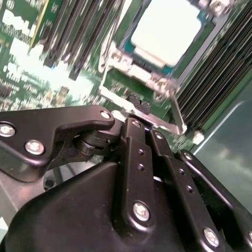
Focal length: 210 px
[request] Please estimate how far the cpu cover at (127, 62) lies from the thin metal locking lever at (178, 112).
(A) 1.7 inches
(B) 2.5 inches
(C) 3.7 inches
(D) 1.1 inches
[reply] (B) 2.5 inches
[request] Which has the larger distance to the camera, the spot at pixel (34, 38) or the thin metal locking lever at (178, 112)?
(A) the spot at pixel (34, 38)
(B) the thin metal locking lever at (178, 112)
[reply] (B) the thin metal locking lever at (178, 112)
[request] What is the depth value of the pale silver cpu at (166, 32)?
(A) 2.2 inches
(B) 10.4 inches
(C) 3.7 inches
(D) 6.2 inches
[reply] (D) 6.2 inches
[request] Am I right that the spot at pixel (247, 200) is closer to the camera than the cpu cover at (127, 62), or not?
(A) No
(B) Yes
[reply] (B) Yes
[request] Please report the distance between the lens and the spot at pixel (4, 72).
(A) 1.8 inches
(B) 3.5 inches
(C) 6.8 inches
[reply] (C) 6.8 inches
